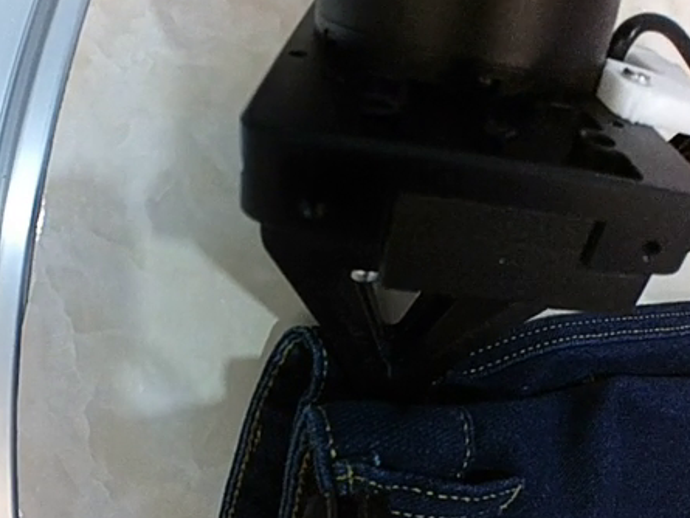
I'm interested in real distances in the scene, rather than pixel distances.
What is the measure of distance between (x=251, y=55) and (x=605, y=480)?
0.605ft

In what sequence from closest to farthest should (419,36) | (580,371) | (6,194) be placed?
1. (419,36)
2. (6,194)
3. (580,371)

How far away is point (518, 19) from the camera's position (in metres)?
0.070

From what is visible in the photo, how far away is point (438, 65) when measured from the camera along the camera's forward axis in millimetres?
75

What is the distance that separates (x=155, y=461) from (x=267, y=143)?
12.9 cm

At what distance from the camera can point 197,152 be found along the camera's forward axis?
155 millimetres

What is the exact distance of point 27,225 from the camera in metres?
0.143

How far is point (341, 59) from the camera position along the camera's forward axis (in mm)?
81

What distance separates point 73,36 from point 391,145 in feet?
0.462

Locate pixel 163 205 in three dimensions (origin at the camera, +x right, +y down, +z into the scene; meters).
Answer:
(-0.055, -0.016, 0.153)

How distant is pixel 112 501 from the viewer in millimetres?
147

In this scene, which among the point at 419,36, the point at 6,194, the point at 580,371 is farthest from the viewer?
the point at 580,371

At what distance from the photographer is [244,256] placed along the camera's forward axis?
15.7cm

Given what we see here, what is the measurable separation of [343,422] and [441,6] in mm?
92

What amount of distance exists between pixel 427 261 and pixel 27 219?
0.132 metres

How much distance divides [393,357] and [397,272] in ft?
0.237

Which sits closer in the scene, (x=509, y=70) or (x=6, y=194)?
(x=509, y=70)

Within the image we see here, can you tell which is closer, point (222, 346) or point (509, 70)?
point (509, 70)

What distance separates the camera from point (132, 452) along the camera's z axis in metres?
0.149

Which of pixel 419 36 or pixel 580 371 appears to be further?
pixel 580 371

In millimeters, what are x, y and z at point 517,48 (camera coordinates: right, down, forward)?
(26, -32, 73)

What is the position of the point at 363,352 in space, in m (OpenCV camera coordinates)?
(0.005, 0.024, 0.132)

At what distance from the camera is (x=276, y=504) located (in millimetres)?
150
